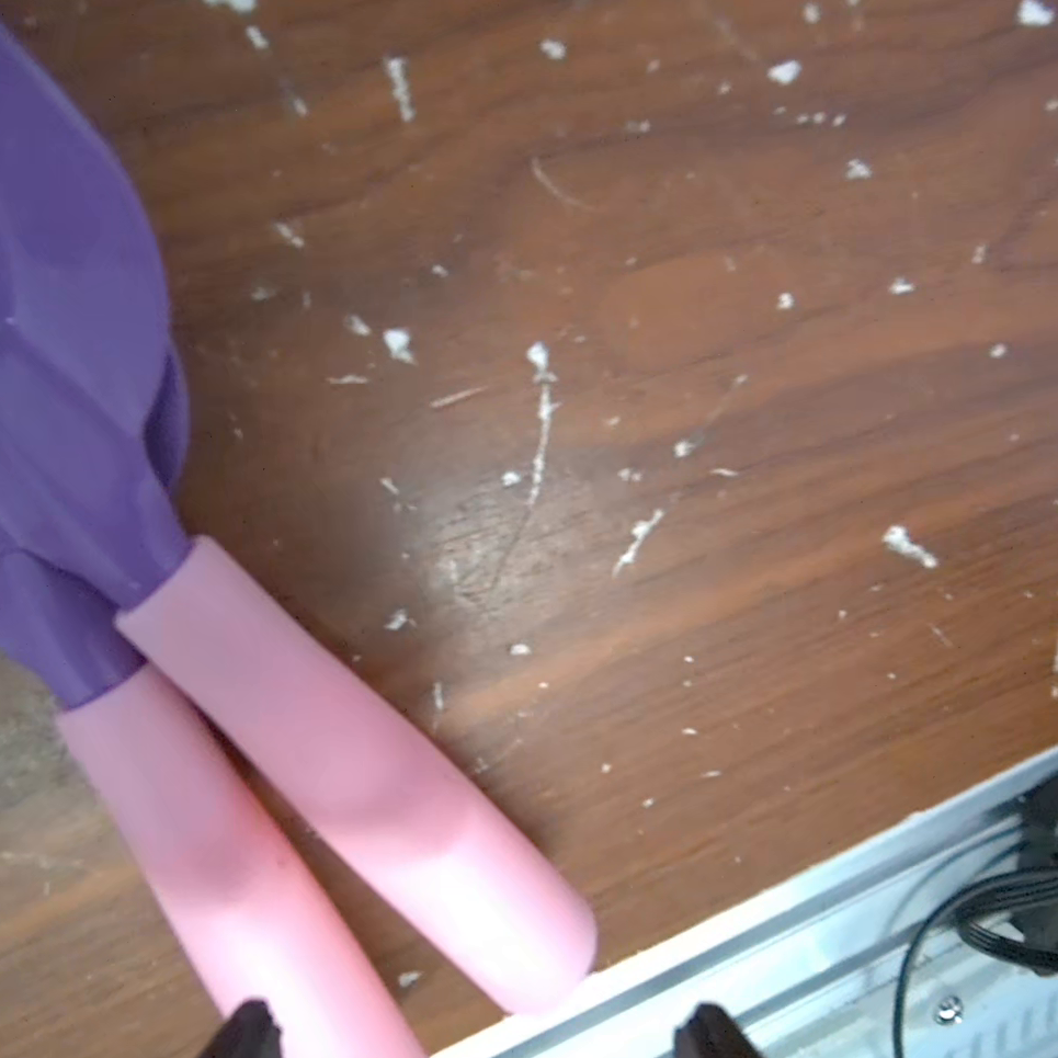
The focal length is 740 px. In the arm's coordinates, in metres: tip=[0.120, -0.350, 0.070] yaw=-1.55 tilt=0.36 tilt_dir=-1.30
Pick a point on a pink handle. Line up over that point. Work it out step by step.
Pink handle: pixel (239, 887)
Going straight down, the gripper lands at: (412, 846)
Offset right in the image ~ -0.027 m
Offset up in the image ~ -0.002 m
Image right, in the arm's axes = (cos(yaw), sin(yaw)) = (cos(-1.55), sin(-1.55)) = (0.021, -1.000)
Image up, in the arm's axes = (-sin(yaw), cos(yaw)) = (1.000, 0.021)
Move = offset right * image right + offset up * image up = -0.027 * (0.021, -1.000) + (-0.002) * (1.000, 0.021) = (-0.003, 0.027) m
Goal = tip + move = (0.120, -0.350) + (-0.003, 0.027) = (0.117, -0.323) m
Length of the move = sqrt((-0.003)**2 + 0.027**2) = 0.027 m
Lined up already (within 0.02 m)? 0.027 >= 0.02, so no
